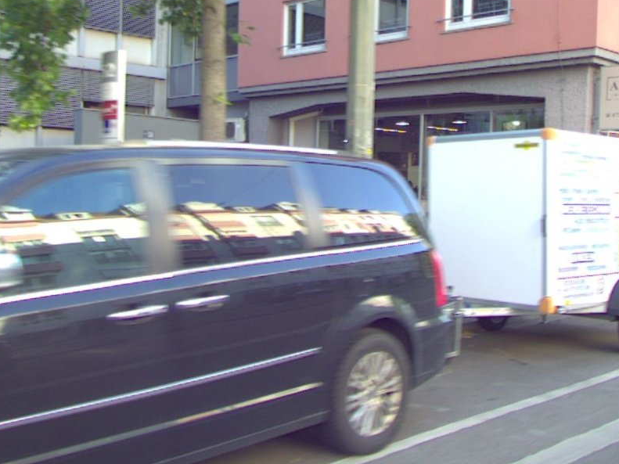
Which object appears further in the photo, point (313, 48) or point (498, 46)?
point (313, 48)

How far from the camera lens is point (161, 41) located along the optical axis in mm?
26789

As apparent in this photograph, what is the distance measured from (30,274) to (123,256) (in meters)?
0.57

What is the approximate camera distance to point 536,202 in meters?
7.18

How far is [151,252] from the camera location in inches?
138

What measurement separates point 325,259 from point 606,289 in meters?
4.32

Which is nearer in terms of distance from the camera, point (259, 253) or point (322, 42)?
point (259, 253)

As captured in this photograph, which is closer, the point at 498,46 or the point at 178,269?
the point at 178,269

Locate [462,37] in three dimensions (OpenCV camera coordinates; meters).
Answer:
(3.46, -4.30, 18.09)

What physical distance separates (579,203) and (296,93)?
15.6 meters

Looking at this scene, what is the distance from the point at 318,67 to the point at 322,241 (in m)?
17.4

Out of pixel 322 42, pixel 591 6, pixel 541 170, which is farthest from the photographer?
pixel 322 42

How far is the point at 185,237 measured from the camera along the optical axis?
3810mm

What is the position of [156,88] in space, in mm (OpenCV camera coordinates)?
(-5397, -4877, 26768)

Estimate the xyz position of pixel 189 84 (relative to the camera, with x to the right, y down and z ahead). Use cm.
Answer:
(-411, -488, 2611)

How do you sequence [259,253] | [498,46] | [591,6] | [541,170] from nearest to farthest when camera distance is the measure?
[259,253] < [541,170] < [591,6] < [498,46]

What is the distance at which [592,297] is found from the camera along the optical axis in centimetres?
750

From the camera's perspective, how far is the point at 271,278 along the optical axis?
154 inches

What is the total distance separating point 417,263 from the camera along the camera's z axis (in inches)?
194

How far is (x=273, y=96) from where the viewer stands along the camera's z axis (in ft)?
75.1

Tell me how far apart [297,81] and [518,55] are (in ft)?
21.9

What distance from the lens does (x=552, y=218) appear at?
23.2ft

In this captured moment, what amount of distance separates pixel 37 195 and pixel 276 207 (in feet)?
4.28
